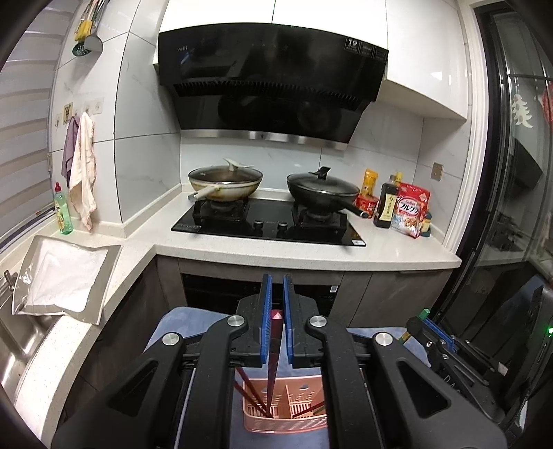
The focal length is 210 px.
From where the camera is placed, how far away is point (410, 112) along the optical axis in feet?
3.274

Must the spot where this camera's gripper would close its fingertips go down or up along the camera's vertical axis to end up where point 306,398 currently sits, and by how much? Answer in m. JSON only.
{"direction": "down", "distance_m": 0.272}

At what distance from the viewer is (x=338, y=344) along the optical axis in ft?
0.203

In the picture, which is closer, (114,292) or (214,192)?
(114,292)

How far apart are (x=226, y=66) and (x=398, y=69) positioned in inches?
26.59

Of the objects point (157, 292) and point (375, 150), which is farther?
point (375, 150)

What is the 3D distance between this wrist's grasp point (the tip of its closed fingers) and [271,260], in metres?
0.555

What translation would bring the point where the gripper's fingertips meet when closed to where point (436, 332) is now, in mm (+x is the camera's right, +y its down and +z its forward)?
(143, 63, 2)

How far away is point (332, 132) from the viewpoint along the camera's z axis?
97.4cm

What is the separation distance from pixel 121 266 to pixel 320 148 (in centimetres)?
107.5

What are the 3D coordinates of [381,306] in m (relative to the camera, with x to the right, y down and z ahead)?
(0.463, 0.368, 0.821)

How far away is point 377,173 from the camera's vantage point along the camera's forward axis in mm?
1165

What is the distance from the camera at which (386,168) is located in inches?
45.44

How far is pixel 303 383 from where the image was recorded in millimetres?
249

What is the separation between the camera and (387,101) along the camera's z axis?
3.091 ft

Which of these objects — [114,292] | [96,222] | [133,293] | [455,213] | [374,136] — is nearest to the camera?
[114,292]

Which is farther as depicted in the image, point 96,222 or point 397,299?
point 397,299

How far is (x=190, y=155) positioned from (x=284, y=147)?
0.533 meters

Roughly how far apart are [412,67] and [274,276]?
1013mm

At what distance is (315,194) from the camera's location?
2.629ft

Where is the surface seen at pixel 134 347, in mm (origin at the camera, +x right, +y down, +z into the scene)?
(-460, 395, 481)

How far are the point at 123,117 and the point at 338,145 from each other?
3.270ft

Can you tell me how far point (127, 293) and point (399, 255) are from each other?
97.0 centimetres

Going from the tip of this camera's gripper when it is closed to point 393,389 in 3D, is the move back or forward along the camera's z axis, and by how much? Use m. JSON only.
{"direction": "back", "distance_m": 0.090}

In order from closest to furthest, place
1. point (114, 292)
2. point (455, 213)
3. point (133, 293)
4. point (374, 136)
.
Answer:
point (114, 292) → point (133, 293) → point (455, 213) → point (374, 136)

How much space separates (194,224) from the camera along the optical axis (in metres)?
0.798

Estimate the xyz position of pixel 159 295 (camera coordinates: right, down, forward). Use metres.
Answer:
(-0.464, 0.281, 0.714)
